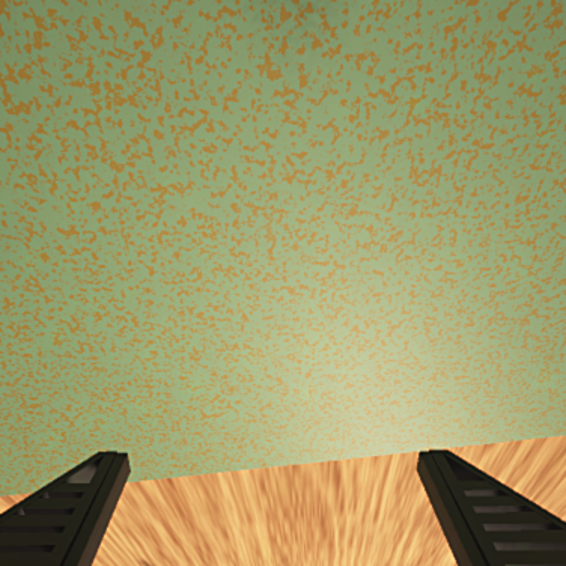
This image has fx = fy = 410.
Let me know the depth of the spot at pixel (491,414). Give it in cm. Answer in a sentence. The camera sees the spot at pixel (491,414) at a depth of 17.7 centimetres.
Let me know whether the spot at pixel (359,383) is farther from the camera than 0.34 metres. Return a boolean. false
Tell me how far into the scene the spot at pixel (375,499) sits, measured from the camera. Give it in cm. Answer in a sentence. In camera coordinates, the spot at pixel (375,499) has a depth of 21.9 centimetres.
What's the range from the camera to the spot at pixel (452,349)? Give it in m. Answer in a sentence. The depth of the spot at pixel (452,349) is 0.149 metres.
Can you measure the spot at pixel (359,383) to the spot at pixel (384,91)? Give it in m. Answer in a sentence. Measured point to point, the spot at pixel (359,383) and the spot at pixel (384,91) are 0.101 metres apart.
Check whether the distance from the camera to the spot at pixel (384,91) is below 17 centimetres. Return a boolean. true
